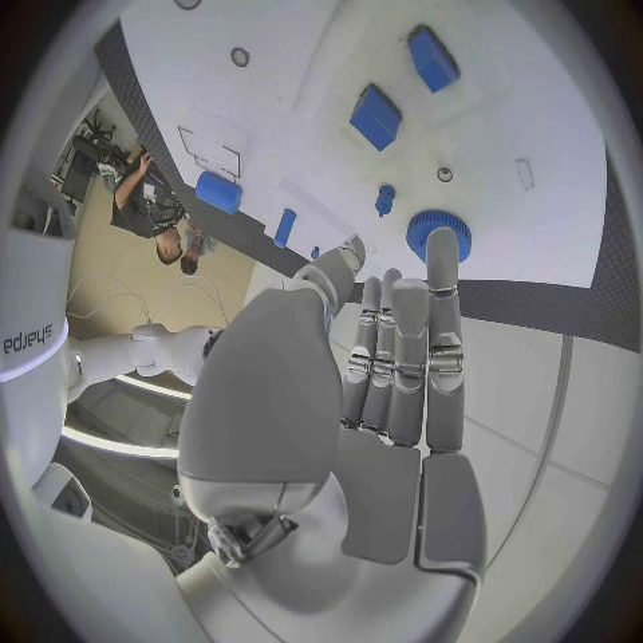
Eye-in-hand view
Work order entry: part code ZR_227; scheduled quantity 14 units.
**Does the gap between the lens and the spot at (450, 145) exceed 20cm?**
Nope

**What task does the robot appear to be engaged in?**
The robot appears to be reaching towards blue parts on a table, possibly to pick one up.

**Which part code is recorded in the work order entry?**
The recorded part code is ZR_227.

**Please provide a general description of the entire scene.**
A grey, multi-fingered robotic hand extends towards a white work surface on which several blue parts of various shapes are laid out. The white body of the robot and another of its arms are visible on the left. People can be seen in the background, and the view is strongly curved by a wide-angle lens.

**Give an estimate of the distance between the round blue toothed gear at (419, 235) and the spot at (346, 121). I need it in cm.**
The segment joining the round blue toothed gear at (419, 235) and the spot at (346, 121) has a length of 9.7cm.

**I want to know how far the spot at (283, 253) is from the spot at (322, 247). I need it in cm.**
The distance separating the spot at (283, 253) and the spot at (322, 247) is roughly 19.4cm.

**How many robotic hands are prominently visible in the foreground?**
One robotic hand.

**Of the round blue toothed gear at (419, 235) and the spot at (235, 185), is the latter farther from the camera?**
Yep

